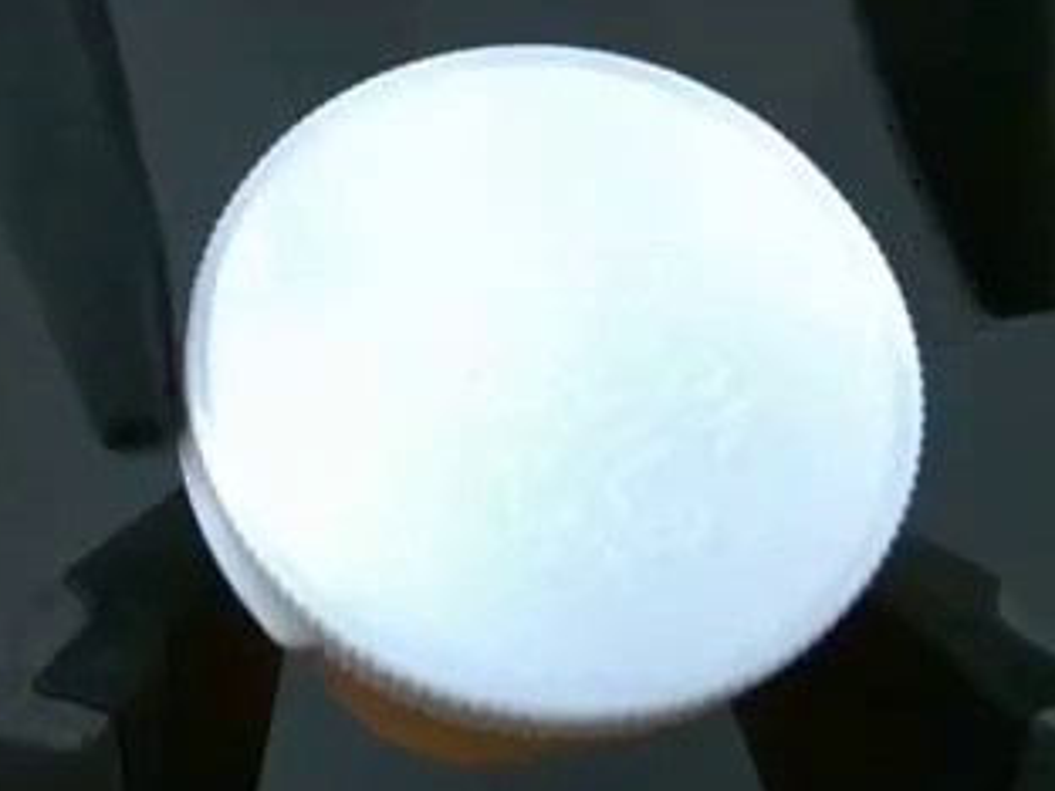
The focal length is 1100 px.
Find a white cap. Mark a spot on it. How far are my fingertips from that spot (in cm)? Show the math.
Where the fingertips would meet: pixel (489, 503), depth ≈ 11.0 cm
White cap: pixel (556, 353), depth ≈ 6.3 cm
Forward = object depth - fingertip depth = 6.3 - 11.0 = -4.7 cm
Right of the fingertips ≈ 0.0 cm
Down from the fingertips ≈ -1.7 cm
Distance = sqrt(forward^2 + right^2 + down^2) = sqrt((-4.7)^2 + 0.0^2 + (-1.7)^2) = 5.0 cm
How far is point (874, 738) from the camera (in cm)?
7.3
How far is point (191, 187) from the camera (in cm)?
31.2
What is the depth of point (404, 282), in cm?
6.5
